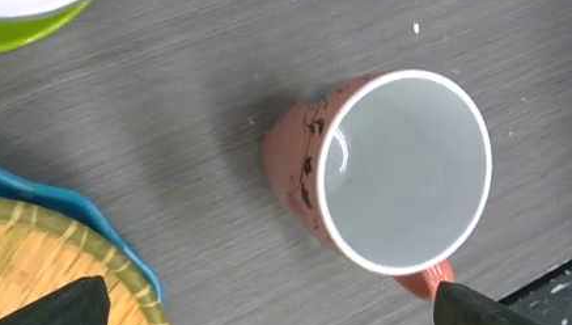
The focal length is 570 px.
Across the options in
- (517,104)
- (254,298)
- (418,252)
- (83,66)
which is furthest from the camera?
(517,104)

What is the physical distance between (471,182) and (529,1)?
0.601 ft

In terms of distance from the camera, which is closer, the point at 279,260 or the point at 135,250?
the point at 135,250

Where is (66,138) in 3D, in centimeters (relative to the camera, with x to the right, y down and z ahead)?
(-10.6, -1.1, 27.2)

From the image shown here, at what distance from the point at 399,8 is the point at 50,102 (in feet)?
0.646

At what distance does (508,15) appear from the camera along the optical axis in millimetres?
363

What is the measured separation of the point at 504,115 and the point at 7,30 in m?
0.289

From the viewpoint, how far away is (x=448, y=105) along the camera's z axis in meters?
0.235

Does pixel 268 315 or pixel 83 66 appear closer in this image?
pixel 83 66

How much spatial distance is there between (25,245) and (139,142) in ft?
0.244

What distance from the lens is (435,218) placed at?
0.818 feet

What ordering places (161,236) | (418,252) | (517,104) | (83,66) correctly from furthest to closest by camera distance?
(517,104)
(161,236)
(83,66)
(418,252)

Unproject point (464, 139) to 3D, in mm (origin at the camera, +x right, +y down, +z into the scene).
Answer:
(75, -9, 241)

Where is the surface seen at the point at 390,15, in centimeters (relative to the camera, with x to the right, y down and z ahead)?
(6.0, -8.3, 33.2)

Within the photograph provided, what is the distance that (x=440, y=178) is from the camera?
25.2 centimetres

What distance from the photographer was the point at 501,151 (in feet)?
1.216

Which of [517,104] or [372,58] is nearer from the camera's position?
[372,58]

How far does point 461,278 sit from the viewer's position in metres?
0.368

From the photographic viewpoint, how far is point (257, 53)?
0.305 meters

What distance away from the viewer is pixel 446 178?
9.82 inches

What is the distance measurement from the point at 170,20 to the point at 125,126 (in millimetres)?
57

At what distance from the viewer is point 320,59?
31.8 cm

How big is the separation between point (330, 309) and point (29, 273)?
0.170 meters
